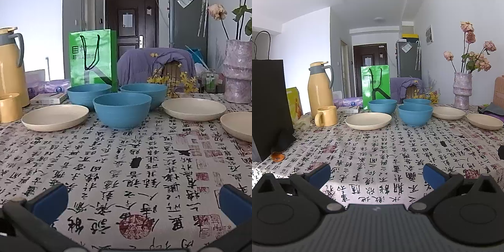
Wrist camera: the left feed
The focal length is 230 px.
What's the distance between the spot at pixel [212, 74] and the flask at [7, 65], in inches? 75.6 in.
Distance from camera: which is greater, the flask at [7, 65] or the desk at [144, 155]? The flask.
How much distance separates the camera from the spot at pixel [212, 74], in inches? 84.8 in.
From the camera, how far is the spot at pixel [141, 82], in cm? 150.2 cm.
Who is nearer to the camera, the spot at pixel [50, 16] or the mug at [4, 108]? The mug at [4, 108].
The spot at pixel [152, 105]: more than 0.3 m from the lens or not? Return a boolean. True
